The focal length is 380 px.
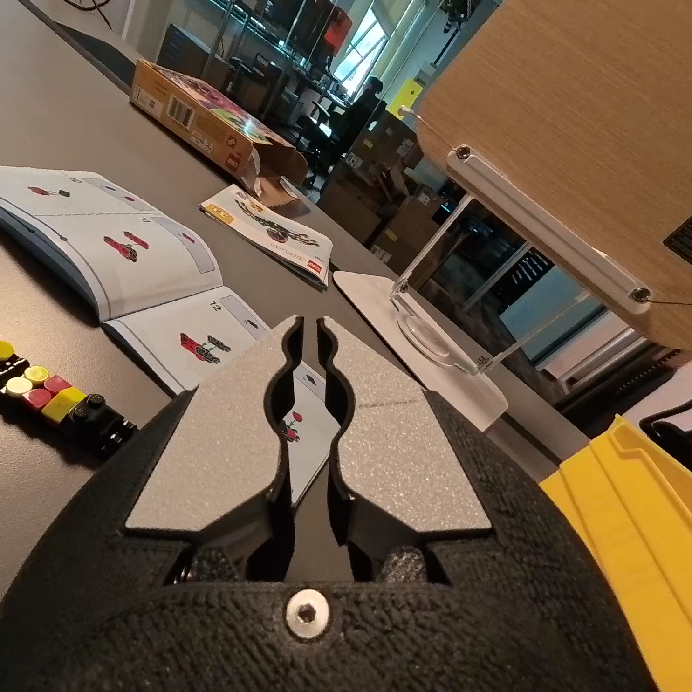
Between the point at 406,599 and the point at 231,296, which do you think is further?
the point at 231,296

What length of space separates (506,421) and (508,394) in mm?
76

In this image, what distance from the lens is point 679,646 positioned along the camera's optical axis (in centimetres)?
17.0

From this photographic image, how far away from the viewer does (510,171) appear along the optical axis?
36.4 cm

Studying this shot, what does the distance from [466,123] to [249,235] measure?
0.23 meters

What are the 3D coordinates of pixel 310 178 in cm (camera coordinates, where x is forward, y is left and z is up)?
(404.8, 40.4, 177.9)

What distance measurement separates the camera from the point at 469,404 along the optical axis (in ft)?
1.28

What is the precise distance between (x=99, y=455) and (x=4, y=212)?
146mm

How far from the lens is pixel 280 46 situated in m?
4.12

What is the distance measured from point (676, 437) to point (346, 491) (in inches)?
128.22

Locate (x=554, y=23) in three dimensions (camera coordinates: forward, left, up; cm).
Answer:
(35.7, -18.1, 28.3)

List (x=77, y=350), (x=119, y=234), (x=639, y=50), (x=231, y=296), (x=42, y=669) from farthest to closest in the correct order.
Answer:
(x=639, y=50) > (x=231, y=296) > (x=119, y=234) > (x=77, y=350) > (x=42, y=669)

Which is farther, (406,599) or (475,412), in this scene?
(475,412)

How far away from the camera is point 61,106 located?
0.32 metres

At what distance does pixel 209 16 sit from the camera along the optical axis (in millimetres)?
3515

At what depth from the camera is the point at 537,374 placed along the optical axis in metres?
3.95

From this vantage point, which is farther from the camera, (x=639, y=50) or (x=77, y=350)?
(x=639, y=50)

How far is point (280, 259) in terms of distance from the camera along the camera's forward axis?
0.36 meters

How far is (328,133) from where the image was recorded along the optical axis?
3.94 m

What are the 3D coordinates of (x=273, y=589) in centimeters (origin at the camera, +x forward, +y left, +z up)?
(5.1, 1.0, -3.4)

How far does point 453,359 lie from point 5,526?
0.41 meters

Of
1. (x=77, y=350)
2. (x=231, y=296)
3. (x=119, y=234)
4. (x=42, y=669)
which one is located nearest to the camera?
(x=42, y=669)

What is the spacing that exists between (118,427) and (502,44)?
1.470 ft
